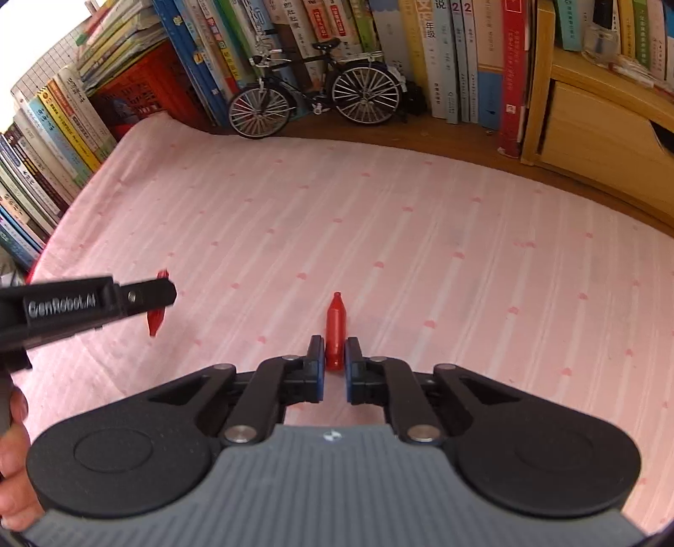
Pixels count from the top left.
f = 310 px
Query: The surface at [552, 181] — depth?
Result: 19.5 cm from the camera.
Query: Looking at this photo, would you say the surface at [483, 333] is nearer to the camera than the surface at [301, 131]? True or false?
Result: true
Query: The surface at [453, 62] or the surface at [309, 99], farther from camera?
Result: Looks like the surface at [309, 99].
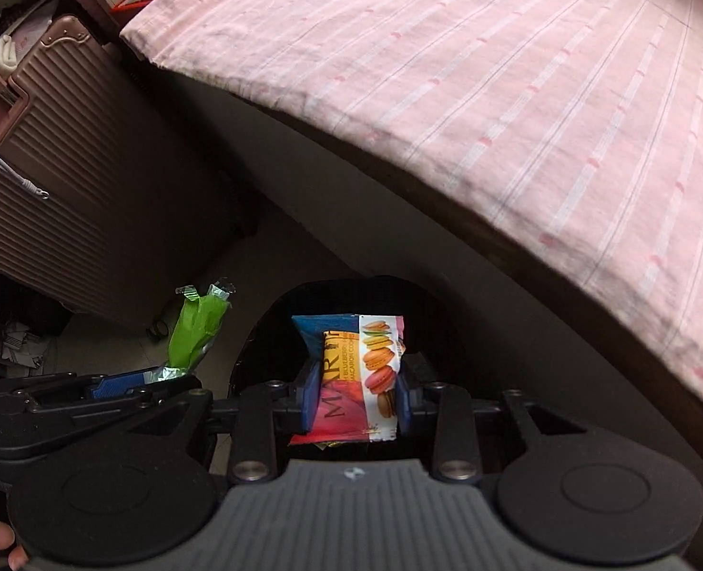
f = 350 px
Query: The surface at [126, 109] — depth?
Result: 50.6 cm from the camera.
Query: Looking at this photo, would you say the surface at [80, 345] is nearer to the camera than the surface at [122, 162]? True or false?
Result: false
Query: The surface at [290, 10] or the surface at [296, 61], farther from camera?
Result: Looks like the surface at [290, 10].
